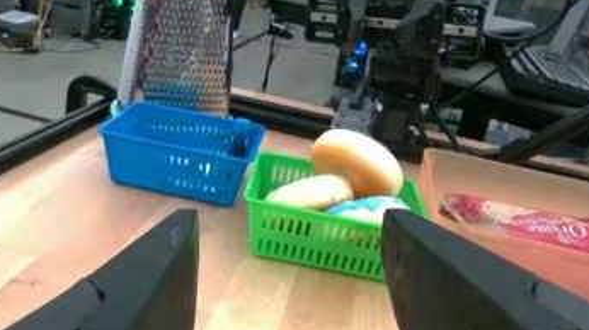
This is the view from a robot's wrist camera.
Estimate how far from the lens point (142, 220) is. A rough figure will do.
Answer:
Roughly 485 millimetres from the viewpoint.
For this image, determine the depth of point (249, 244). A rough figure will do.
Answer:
Roughly 484 millimetres from the viewpoint.
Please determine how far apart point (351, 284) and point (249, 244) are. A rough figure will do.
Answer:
About 93 millimetres, straight-line.
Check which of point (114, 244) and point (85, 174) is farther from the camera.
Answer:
Point (85, 174).
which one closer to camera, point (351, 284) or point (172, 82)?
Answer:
Point (351, 284) is closer.
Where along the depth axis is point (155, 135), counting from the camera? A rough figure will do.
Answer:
Point (155, 135) sits about 617 millimetres away.
